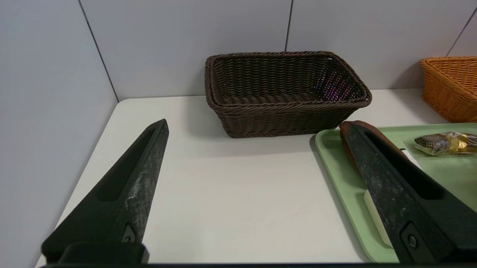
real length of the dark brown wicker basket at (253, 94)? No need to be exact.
12 inches
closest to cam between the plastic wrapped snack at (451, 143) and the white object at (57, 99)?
the white object
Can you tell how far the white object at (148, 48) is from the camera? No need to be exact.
20 inches
